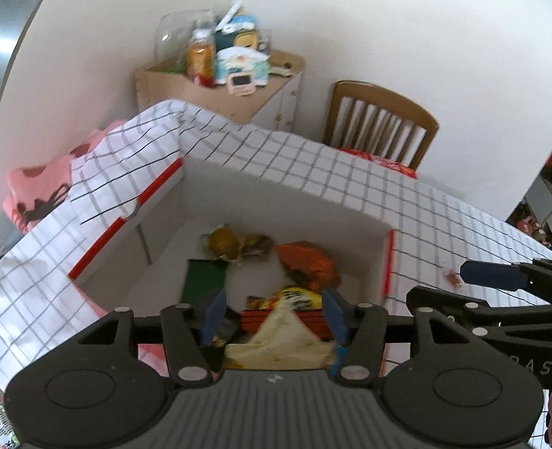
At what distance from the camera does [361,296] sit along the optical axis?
33.0 cm

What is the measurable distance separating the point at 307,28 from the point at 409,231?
0.911m

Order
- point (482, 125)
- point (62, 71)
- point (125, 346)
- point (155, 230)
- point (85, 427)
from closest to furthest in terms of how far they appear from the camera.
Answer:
1. point (85, 427)
2. point (125, 346)
3. point (155, 230)
4. point (62, 71)
5. point (482, 125)

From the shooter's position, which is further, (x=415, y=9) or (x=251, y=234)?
(x=415, y=9)

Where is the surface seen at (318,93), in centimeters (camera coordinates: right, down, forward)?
(18.4, -55.9, 108.2)

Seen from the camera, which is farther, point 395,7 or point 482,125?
point 482,125

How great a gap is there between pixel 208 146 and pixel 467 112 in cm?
106.2

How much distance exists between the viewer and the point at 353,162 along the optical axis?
1.880 ft

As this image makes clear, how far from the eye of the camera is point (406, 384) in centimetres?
5.1

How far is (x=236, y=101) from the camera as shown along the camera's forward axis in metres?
0.586

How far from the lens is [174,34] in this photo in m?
0.535

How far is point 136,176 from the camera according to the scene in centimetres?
42.2

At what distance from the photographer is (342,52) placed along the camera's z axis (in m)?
0.928

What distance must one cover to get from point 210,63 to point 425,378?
702mm

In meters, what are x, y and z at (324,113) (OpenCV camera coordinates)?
(0.212, -0.488, 1.140)

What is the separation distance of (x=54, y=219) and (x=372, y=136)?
115.0cm

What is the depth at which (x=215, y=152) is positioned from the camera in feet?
1.725

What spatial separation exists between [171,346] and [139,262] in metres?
0.274

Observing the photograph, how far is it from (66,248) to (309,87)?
1076 mm

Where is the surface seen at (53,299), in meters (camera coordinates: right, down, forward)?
(-0.288, 0.097, 0.263)

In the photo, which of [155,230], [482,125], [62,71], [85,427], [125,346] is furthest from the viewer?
[482,125]

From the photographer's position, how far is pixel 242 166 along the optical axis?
1.665 ft

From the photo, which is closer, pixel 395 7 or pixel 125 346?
pixel 125 346
